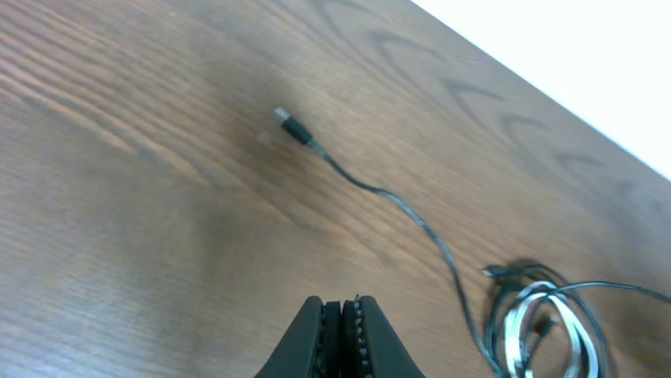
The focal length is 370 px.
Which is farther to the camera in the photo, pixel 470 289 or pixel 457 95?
pixel 457 95

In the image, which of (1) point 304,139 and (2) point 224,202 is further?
(1) point 304,139

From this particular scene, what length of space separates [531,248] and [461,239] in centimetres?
10.7

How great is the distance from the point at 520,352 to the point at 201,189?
0.350 metres

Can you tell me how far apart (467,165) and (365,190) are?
0.479 feet

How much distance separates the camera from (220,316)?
0.273m

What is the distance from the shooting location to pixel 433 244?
0.374 m

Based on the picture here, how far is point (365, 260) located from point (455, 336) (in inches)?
4.59

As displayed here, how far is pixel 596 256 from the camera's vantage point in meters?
0.482

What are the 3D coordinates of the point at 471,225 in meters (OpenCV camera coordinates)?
(0.149, 0.040, 0.404)

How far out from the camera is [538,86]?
0.544m

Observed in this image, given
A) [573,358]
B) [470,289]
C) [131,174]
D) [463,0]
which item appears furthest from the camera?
[463,0]

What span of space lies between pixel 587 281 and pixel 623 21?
31.8 centimetres

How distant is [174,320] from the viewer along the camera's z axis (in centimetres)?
25.9

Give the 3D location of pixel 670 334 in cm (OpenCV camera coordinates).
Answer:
(45.8, 19.8, 49.7)

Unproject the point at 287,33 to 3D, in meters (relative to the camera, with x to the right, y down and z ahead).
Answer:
(-0.050, -0.159, 0.378)

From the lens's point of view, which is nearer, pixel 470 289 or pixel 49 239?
pixel 49 239

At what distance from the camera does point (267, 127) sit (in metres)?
0.335

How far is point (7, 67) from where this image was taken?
0.263 metres

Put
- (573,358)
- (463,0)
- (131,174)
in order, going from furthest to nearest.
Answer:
(463,0), (573,358), (131,174)

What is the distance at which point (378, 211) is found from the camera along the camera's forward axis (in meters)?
0.358

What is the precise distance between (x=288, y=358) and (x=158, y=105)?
289 mm

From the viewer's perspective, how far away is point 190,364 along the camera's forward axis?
25.5 cm
